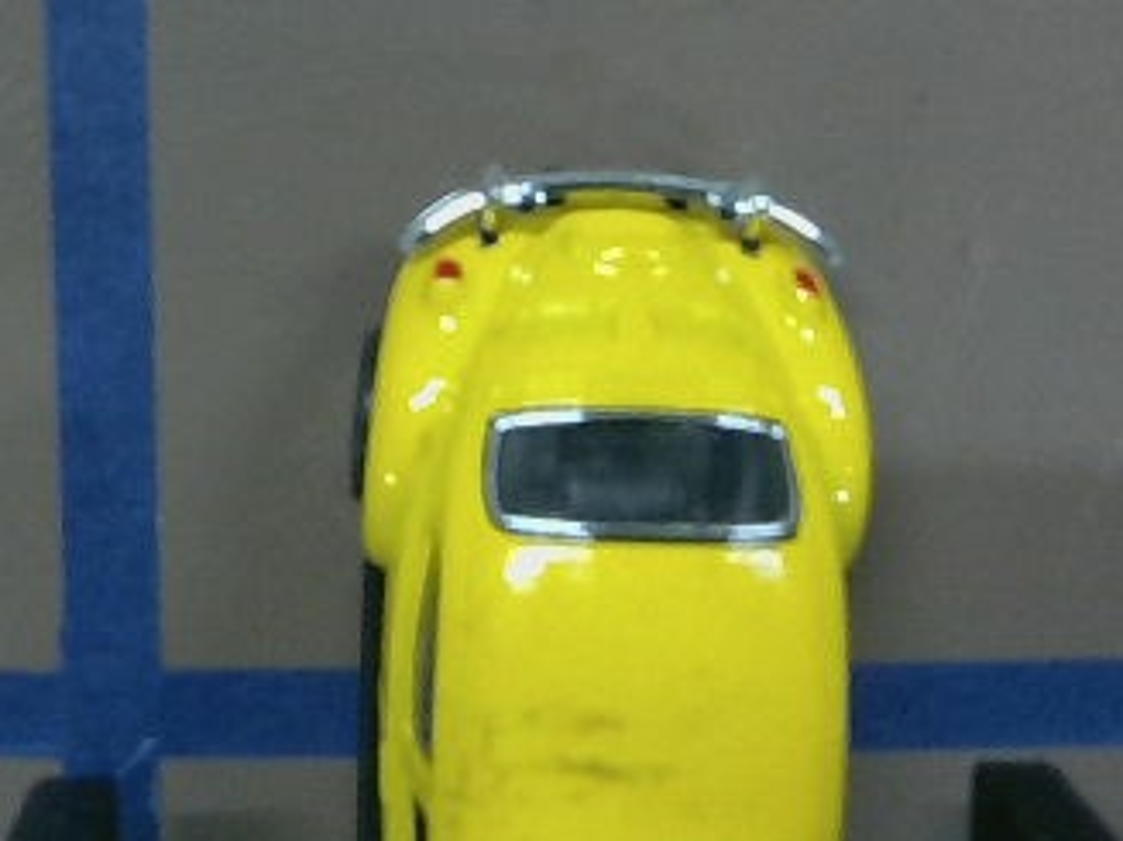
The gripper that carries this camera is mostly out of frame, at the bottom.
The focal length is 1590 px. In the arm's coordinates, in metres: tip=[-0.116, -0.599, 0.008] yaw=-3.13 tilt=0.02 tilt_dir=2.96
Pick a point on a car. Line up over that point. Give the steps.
Car: pixel (613, 410)
Where the gripper would land: (540, 832)
Error right in the image ≈ 0.006 m
Error up in the image ≈ 0.047 m
Image right, in the arm's axes = (cos(yaw), sin(yaw)) = (cos(-3.13), sin(-3.13)) = (-1.000, -0.012)
Image up, in the arm's axes = (-sin(yaw), cos(yaw)) = (0.012, -1.000)
Move = error right * image right + error up * image up = 0.006 * (-1.000, -0.012) + 0.047 * (0.012, -1.000) = (-0.005, -0.047) m
Goal = tip + move = (-0.116, -0.599) + (-0.005, -0.047) = (-0.121, -0.646) m
Distance to move = sqrt((-0.005)^2 + (-0.047)^2) = 0.047 m
Lined up to begin with (within 0.02 m)? 0.047 >= 0.02, so no
